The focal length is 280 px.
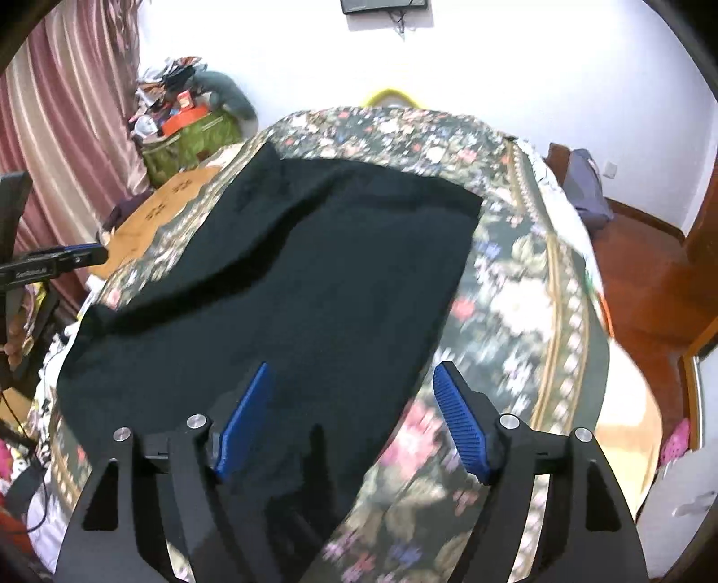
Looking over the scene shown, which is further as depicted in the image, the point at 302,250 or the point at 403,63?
the point at 403,63

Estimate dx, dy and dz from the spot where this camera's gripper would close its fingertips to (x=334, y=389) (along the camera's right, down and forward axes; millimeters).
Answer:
(-12, 24, 49)

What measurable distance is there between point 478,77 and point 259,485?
1.523 metres

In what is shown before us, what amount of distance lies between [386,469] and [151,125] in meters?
2.084

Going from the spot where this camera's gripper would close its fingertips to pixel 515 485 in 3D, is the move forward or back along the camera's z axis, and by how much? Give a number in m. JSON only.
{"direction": "back", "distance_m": 0.084}

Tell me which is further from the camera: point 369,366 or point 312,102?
point 312,102

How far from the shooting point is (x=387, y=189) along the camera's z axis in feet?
0.924

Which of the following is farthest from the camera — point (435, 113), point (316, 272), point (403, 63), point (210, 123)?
point (210, 123)

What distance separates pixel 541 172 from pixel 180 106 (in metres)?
1.709

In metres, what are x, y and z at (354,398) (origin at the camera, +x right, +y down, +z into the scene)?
(0.003, 0.065, 0.174)

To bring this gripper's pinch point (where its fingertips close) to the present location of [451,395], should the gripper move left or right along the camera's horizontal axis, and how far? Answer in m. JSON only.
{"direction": "right", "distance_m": 0.036}

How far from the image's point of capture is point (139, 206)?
0.805m

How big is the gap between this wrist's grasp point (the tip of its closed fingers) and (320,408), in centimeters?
5.9

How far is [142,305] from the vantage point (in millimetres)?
214

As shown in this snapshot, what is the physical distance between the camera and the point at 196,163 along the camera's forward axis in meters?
1.264

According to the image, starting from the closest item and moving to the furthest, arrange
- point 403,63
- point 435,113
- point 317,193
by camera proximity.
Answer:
point 317,193
point 435,113
point 403,63

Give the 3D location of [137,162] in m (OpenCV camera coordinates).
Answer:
(-1.420, -0.908, 1.280)

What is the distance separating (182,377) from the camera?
0.182 meters

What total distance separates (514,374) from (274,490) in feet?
0.618

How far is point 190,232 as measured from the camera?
50.7 centimetres

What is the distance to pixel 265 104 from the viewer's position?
1.316 m

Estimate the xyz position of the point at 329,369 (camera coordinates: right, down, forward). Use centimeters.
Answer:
(-1.4, 4.9, 18.6)

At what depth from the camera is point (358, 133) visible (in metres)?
0.610

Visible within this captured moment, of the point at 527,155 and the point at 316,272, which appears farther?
the point at 527,155

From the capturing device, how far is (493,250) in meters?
0.238

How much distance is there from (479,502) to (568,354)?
0.130 metres

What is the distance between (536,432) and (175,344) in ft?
0.817
